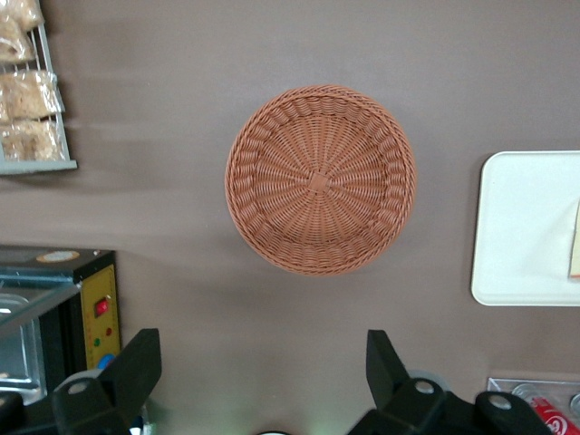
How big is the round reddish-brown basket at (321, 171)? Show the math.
Actual size ≈ 29.0 cm
Edges: (320, 85), (320, 275)
Apparent size = 275 - 85 = 190 px
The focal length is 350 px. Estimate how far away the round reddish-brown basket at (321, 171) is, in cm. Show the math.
Depth = focal length × actual size / apparent size = 350 × 29.0 / 190 = 53.4 cm
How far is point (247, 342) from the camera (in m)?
0.660
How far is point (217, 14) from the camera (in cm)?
55.4
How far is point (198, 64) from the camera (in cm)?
57.1
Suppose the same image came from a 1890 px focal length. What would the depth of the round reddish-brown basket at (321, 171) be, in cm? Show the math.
Depth = focal length × actual size / apparent size = 1890 × 29.0 / 190 = 288.5 cm
